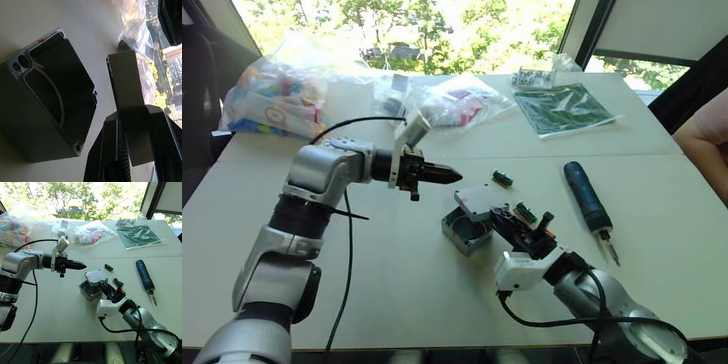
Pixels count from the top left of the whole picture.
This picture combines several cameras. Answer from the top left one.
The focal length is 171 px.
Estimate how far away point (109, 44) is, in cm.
37.5
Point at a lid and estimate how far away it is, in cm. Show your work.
Position in the image: (123, 82)
Edge pixels: (120, 52), (141, 164)
Apparent size = sqrt((141 - 120)**2 + (164 - 52)**2) = 114 px
Real size ~ 6.5 cm
Distance from the camera = focal length * real size / apparent size = 171 * 6.5 / 114 = 9.8 cm
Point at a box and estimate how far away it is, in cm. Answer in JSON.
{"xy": [47, 96], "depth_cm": 14.8}
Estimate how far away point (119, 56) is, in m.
0.093
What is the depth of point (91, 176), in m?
0.063
